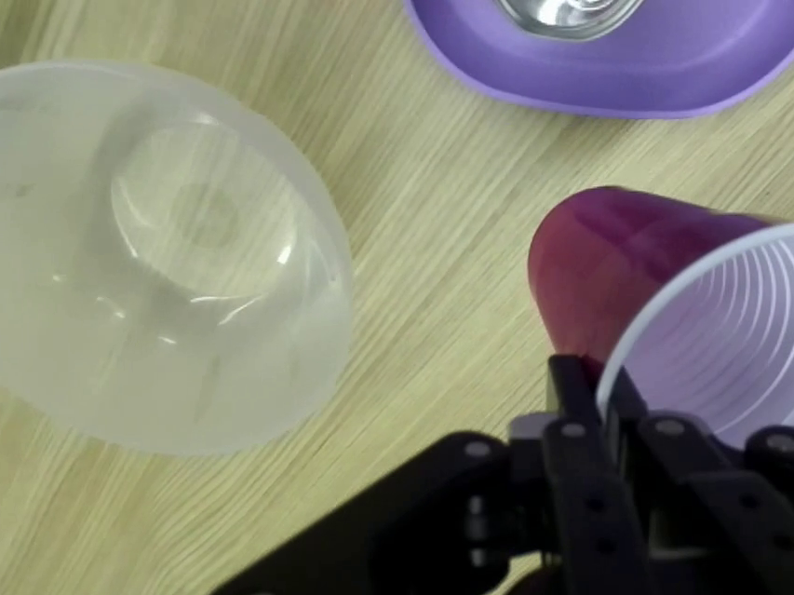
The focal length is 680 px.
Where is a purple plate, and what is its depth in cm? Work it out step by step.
Pixel: (697, 52)
Edge pixels: (438, 59), (793, 59)
Size in pixels = 793 - 438 = 355 px
True size: about 15.6 cm
Depth = focal length * true size / size in pixels = 680 * 15.6 / 355 = 29.9 cm
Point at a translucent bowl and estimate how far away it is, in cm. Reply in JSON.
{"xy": [126, 229], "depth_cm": 38.4}
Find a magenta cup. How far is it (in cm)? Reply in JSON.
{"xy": [772, 324], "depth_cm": 20.7}
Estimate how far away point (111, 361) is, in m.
0.375
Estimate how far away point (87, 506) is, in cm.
52.3
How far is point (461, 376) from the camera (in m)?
0.428
